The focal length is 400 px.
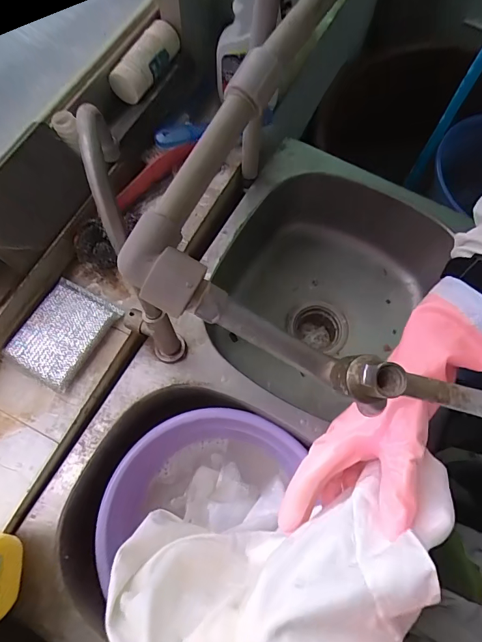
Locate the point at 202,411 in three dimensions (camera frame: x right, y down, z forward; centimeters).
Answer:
(-5.1, 12.1, 53.9)

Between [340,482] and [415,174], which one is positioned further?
[415,174]

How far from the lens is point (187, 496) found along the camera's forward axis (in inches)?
22.86

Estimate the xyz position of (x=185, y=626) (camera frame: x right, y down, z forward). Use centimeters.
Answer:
(-4.5, 24.5, 32.3)

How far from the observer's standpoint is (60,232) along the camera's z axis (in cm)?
52.4

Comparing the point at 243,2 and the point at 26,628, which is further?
the point at 243,2

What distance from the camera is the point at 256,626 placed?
0.247m

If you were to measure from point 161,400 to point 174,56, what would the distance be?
0.493 meters

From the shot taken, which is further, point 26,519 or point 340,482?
point 26,519

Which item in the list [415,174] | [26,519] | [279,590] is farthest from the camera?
[415,174]

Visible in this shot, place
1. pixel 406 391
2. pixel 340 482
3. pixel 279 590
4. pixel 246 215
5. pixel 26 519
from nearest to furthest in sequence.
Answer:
pixel 406 391, pixel 279 590, pixel 340 482, pixel 26 519, pixel 246 215

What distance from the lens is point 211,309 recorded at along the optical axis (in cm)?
24.3

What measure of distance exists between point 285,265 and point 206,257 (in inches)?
8.25

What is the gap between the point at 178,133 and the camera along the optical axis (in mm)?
581

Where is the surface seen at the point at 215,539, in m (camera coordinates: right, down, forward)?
(-0.026, 0.230, 0.424)

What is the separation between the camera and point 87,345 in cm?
50.0

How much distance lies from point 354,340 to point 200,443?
1.056 feet

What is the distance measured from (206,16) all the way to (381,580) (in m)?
0.669

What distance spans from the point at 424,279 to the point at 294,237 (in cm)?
24.2

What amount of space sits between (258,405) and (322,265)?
34.3cm

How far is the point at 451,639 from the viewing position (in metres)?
0.593

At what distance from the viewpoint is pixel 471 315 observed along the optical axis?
34.1 cm

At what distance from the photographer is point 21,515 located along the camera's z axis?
0.455 m
